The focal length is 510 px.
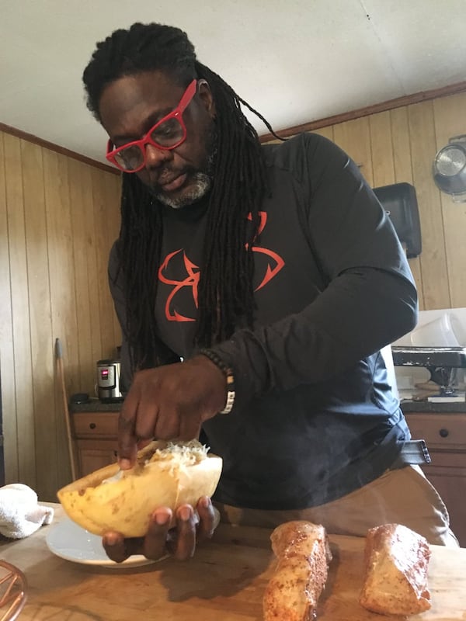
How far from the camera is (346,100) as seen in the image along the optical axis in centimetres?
247

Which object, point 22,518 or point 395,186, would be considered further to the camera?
point 395,186

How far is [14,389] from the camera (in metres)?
2.42

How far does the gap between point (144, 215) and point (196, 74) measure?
326 millimetres

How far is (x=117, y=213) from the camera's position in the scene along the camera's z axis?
3.21 m

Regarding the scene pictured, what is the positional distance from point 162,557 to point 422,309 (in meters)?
2.04

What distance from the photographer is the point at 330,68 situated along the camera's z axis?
2160 mm

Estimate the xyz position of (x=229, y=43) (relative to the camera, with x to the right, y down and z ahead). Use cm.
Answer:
(-1, -101, 193)

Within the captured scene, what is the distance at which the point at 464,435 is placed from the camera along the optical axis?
1874 millimetres

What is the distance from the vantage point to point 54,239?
272 cm

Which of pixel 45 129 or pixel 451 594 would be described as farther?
pixel 45 129

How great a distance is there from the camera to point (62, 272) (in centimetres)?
275

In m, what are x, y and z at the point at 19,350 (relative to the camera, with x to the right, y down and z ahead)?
(-1.03, 0.19, 2.46)

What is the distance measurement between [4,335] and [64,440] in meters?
0.65

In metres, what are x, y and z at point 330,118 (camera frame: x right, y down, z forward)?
(0.50, -0.99, 2.63)

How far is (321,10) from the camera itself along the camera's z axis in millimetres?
1775

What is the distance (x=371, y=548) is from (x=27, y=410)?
2154 mm

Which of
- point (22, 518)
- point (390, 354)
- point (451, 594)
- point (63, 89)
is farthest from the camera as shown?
point (63, 89)

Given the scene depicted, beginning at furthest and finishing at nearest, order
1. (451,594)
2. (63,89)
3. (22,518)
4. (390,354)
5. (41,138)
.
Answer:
(41,138) > (63,89) > (390,354) > (22,518) > (451,594)

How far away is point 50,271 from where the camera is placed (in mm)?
2670

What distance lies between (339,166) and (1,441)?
1.97m

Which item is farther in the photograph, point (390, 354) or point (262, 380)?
point (390, 354)

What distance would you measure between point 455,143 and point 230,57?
3.61 ft
